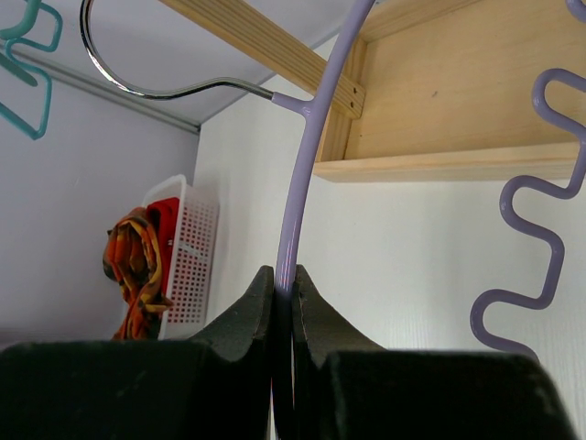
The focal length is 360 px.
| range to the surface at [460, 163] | 35.0cm. |
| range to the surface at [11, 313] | 73.0cm. |
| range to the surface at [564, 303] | 30.4cm. |
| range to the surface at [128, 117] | 92.9cm. |
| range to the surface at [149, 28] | 68.2cm. |
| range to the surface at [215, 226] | 79.0cm. |
